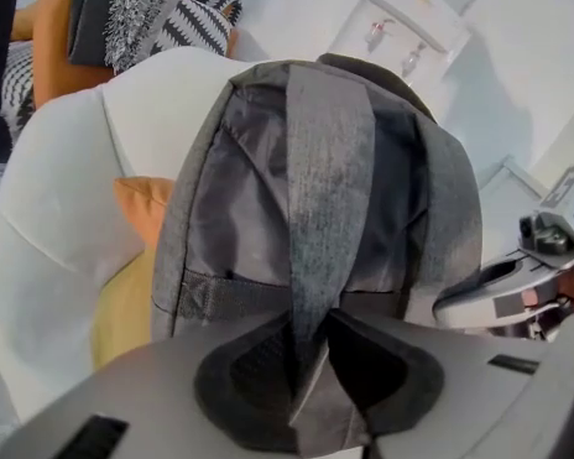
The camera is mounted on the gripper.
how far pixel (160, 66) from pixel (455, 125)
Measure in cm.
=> 98.4 cm
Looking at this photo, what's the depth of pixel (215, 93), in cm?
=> 26.3 cm
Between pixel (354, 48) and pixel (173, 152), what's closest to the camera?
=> pixel (173, 152)
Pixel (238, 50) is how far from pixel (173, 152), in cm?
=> 63.7 cm
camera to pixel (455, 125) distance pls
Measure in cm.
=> 53.2 cm
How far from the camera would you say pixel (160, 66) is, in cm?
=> 21.2 cm
